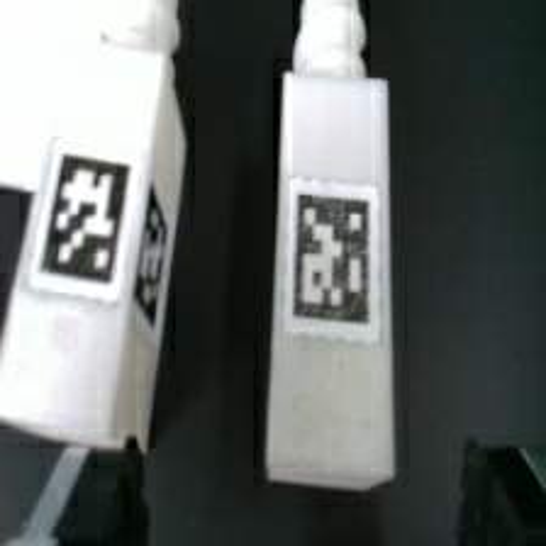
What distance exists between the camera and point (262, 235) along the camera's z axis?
5.22 inches

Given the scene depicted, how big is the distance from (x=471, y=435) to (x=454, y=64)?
7.8cm

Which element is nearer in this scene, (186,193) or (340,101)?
(340,101)

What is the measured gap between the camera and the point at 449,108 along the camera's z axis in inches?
5.65

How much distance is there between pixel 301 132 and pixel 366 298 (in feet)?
0.103

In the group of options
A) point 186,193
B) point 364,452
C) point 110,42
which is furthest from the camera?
point 186,193

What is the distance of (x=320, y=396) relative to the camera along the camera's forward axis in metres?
0.092

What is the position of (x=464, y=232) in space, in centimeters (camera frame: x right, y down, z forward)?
(6.5, -0.7, 13.4)

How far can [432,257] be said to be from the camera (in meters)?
0.132

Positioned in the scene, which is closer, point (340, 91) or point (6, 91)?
point (340, 91)

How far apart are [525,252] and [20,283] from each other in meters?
0.155

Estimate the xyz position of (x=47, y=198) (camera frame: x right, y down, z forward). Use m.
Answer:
(-0.061, -0.010, 0.102)

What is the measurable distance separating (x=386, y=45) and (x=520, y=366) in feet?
0.260

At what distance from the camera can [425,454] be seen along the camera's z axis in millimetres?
120

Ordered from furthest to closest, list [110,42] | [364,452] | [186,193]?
[186,193], [110,42], [364,452]

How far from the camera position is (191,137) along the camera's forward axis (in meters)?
0.139

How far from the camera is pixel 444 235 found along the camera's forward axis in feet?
0.440

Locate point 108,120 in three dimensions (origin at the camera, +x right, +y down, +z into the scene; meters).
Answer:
(-0.046, -0.023, 0.106)

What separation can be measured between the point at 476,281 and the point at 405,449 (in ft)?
0.136

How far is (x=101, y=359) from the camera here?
94 mm

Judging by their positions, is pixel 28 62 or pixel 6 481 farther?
pixel 28 62

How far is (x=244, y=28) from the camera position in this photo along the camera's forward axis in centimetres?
14.9
